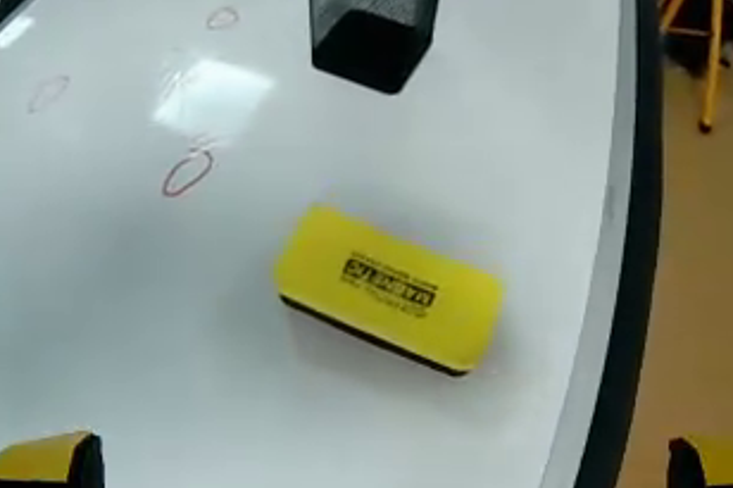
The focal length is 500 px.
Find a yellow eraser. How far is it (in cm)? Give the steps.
Position in the image: (386, 289)
Edge pixels: (286, 247), (490, 333)
Span in pixels = √((490 − 286)² + (333 − 247)²) = 221 px
Real span ≈ 10.8 cm
Distance from the camera = focal length × real span / span in pixels = 500 × 10.8 / 221 = 24.4 cm
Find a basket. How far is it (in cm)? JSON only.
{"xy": [370, 3], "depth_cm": 28.1}
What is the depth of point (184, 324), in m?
0.250
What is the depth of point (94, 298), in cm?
25.1
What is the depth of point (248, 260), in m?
0.271
